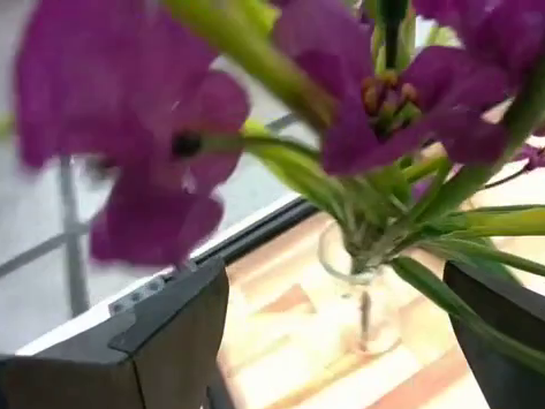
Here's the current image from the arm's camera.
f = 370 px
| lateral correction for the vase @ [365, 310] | right |
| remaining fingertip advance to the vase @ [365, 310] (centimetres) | 19.4 |
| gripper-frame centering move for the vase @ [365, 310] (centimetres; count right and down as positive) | [4.6, 14.7] |
